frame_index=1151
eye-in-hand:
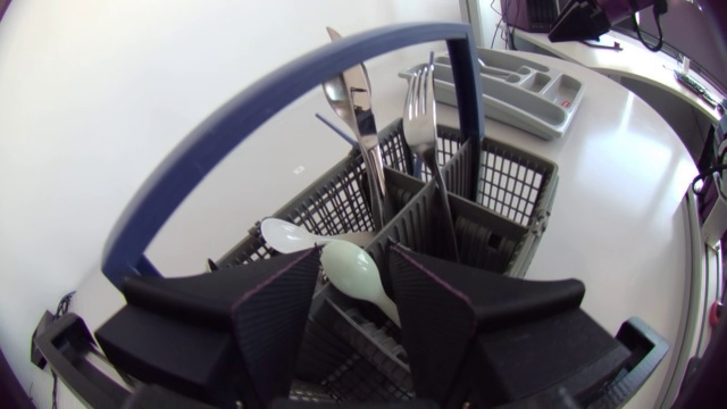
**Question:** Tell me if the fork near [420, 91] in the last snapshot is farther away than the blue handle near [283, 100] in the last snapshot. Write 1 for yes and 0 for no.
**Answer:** 1

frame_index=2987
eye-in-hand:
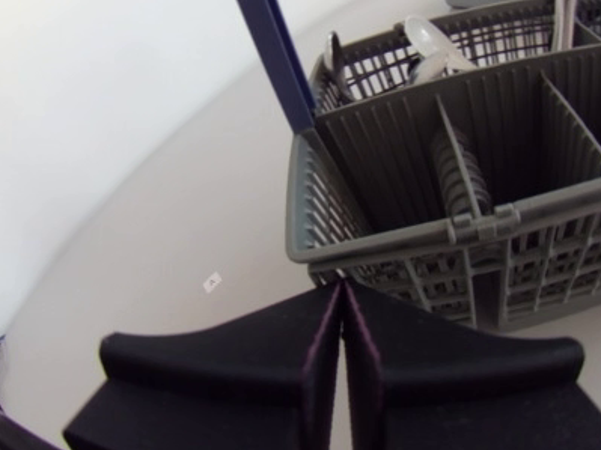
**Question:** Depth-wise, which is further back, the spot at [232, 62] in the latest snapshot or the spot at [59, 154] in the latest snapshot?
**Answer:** The more distant is the spot at [232, 62] in the latest snapshot.

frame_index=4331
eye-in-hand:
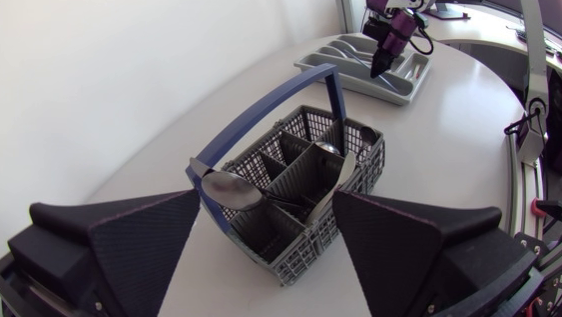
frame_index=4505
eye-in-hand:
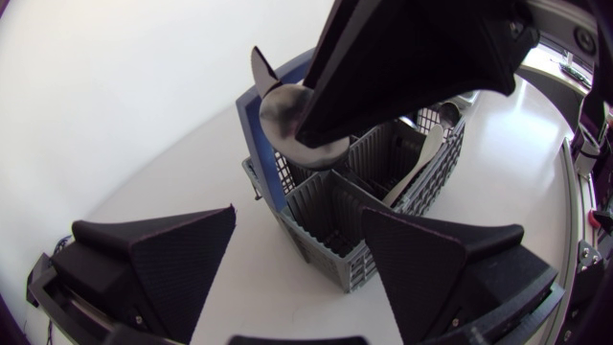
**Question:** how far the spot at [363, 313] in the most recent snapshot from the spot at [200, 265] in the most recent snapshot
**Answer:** Looks like 19.7 cm.

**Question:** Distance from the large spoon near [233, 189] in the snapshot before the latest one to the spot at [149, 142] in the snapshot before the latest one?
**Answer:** Around 60.6 cm.

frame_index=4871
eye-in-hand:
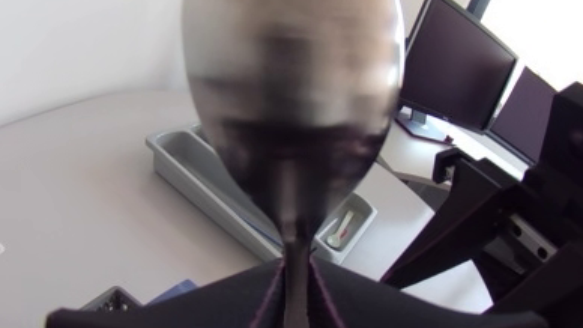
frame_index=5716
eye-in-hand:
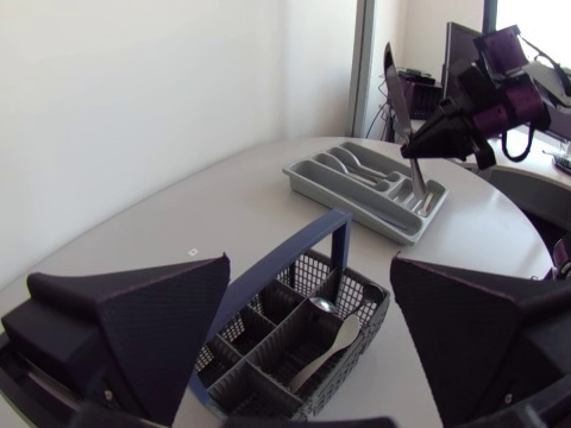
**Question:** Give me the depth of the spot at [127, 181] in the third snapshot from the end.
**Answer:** Roughly 49.5 cm from the viewpoint.

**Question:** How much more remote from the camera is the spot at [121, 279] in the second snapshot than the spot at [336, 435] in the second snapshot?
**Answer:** Depth difference is 20.5 cm.

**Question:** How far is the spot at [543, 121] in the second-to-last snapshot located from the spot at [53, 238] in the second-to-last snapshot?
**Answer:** I'd say 183.9 cm.

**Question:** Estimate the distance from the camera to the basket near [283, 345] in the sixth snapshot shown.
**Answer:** Its depth is about 29.2 cm.

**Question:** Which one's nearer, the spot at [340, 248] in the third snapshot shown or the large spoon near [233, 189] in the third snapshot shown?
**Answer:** The large spoon near [233, 189] in the third snapshot shown is the nearer one.

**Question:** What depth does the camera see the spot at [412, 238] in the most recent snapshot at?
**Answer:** Estimated at 47.9 cm.

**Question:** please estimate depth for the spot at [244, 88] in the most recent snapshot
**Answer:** About 78.9 cm from the camera.

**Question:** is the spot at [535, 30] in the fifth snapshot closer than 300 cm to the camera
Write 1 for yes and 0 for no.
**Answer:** 1

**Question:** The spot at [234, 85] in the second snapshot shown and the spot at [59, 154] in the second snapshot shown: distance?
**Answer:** Around 35.0 cm.

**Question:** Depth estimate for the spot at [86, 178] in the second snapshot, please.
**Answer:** The camera is 52.8 cm from the spot at [86, 178] in the second snapshot.

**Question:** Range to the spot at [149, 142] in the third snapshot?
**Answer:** It's roughly 63.4 cm from the lens.

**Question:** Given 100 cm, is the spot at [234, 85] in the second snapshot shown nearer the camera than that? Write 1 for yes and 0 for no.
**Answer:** 1

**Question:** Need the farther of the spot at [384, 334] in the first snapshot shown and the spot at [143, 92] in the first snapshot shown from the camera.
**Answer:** Probably the spot at [143, 92] in the first snapshot shown.

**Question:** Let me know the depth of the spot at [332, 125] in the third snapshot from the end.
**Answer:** The spot at [332, 125] in the third snapshot from the end sits about 7.6 cm away.

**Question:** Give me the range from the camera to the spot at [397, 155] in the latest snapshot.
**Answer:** I'd estimate 86.9 cm.

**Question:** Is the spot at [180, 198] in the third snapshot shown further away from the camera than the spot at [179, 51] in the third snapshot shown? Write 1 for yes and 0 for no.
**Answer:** 0

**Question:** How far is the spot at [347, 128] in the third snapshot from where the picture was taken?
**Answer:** 32.6 cm, roughly.

